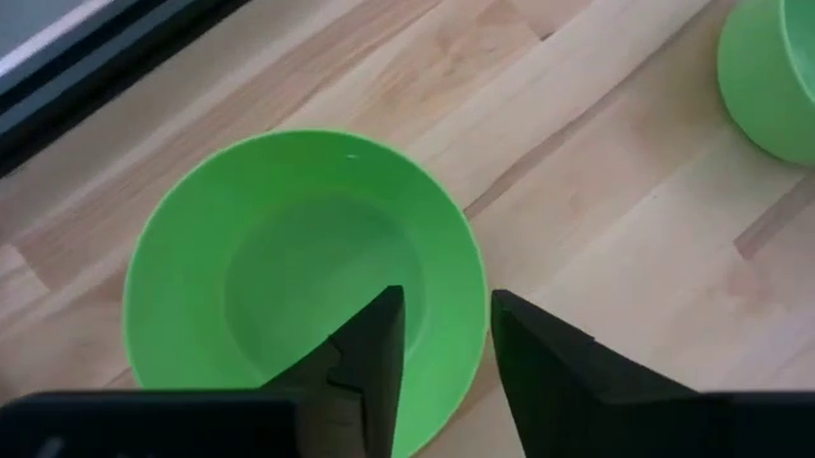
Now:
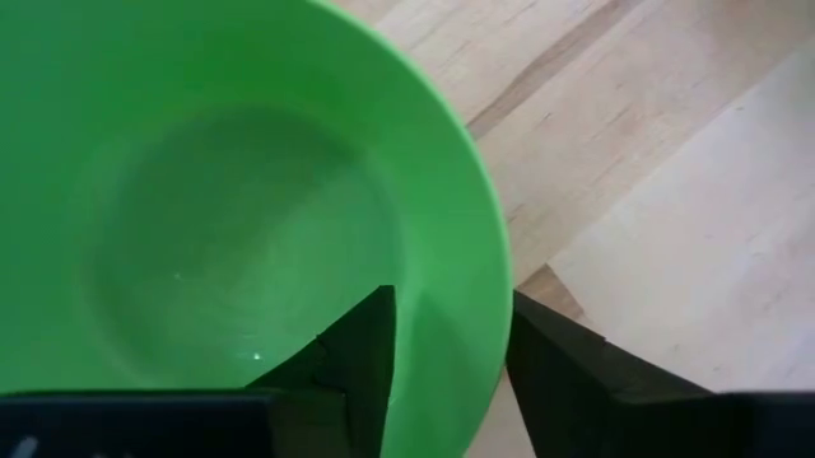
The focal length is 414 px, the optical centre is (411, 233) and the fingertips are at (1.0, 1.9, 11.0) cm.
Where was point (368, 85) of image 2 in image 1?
[403, 188]
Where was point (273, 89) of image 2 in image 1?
[344, 187]
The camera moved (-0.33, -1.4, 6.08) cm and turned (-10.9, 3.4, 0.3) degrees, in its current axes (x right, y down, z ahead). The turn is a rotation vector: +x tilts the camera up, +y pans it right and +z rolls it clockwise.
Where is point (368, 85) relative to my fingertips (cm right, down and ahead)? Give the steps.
In image 1: (403, 188)
Lens distortion: small
With the camera's turn undone = (403, 188) rotated by (10.9, -3.4, -0.3) degrees = (377, 105)
Parallax in y = 105 - 85 = 20 px
Pixels from centre = 105 - 233 = -128 px
Depth = (focal length × move down - pixels from centre × move ahead) / parallax = (414 × (-1.4) - (-128) × 6.08) / 20 = (-579.6 - (-778.24)) / 20 = 198.64 / 20 = 9.9 cm
Right of the camera = (x - centre x) × depth / focal length = (368 - 411) × 9.9 / 414 = -1.0 cm
Down from the camera = (y - centre y) × depth / focal length = (85 - 233) × 9.9 / 414 = -3.5 cm
Offset = (right, down, depth) - fingertips = (-1.0, -3.5, 9.9) - (1.0, 1.9, 11.0) = (-2.0, -5.4, -1.1) cm
Is that point where the fingertips would close? no
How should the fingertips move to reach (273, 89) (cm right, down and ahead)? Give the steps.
In image 1: (344, 187)
Lens distortion: small
With the camera's turn undone = (344, 187) rotated by (10.9, -3.4, -0.3) degrees = (315, 104)
Parallax in x = 315 - 273 = 42 px
Pixels from centre = 315 - 411 = -96 px
Depth = (focal length × move right - pixels from centre × move ahead) / parallax = (414 × (-0.33) - (-96) × 6.08) / 42 = (-136.62 - (-583.68)) / 42 = 447.06 / 42 = 10.6 cm
Right of the camera = (x - centre x) × depth / focal length = (273 - 411) × 10.6 / 414 = -3.5 cm
Down from the camera = (y - centre y) × depth / focal length = (89 - 233) × 10.6 / 414 = -3.7 cm
Offset = (right, down, depth) - fingertips = (-3.5, -3.7, 10.6) - (1.0, 1.9, 11.0) = (-4.5, -5.6, -0.4) cm
Is that point where the fingertips would close? no
